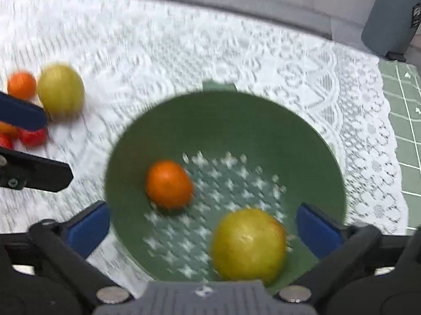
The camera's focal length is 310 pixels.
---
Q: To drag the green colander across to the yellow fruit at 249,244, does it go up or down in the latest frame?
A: Down
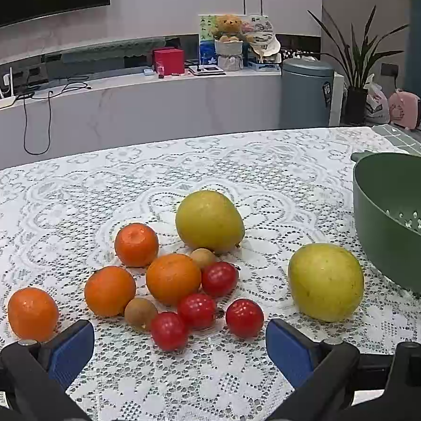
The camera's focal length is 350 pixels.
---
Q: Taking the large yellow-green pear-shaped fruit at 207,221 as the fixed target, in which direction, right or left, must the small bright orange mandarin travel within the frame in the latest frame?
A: Right
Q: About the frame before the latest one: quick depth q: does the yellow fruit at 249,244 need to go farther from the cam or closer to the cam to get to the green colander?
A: Farther
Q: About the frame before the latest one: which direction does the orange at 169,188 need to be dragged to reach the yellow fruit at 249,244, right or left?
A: Right
